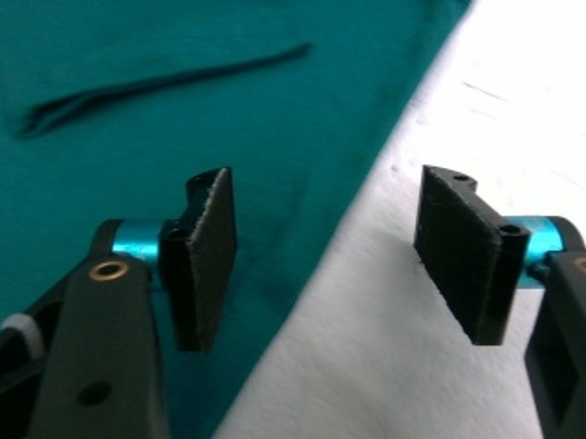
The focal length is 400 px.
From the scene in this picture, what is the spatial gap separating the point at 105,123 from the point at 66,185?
2.3 centimetres

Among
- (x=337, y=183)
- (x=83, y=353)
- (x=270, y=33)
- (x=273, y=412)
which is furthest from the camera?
(x=270, y=33)

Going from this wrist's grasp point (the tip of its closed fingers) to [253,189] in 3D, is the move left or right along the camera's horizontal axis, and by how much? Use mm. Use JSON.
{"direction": "left", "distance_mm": 21}

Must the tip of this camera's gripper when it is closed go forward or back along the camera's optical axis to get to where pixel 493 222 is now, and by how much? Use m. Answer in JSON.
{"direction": "back", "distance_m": 0.042}

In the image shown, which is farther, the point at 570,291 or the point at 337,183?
the point at 337,183

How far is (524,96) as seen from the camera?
0.13 metres

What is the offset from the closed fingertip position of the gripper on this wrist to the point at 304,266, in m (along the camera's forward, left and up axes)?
(-0.006, 0.006, -0.006)

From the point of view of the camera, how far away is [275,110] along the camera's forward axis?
12.7cm

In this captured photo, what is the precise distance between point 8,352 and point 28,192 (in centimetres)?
7.1

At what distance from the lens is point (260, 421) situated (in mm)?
91

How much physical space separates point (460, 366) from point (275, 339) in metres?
0.04

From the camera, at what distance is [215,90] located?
131 millimetres

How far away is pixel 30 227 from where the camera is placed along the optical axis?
11.4cm

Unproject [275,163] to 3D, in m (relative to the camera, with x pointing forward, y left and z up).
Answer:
(0.119, 0.005, 0.017)

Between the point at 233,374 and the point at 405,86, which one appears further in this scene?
the point at 405,86

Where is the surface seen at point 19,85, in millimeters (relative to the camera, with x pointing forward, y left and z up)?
(131, 91, 45)

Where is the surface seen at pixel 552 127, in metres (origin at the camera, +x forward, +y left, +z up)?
(0.126, -0.083, 0.030)

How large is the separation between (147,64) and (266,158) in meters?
0.06

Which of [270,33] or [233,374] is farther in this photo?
[270,33]

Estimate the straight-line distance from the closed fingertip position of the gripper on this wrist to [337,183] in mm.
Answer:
18

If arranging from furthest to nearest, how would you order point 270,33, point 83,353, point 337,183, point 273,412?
point 270,33
point 337,183
point 273,412
point 83,353

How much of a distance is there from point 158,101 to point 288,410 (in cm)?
10.1

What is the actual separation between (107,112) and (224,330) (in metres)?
0.08

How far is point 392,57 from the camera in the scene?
136 millimetres

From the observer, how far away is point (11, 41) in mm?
141

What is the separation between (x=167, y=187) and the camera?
115 mm

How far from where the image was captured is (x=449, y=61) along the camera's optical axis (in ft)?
0.46
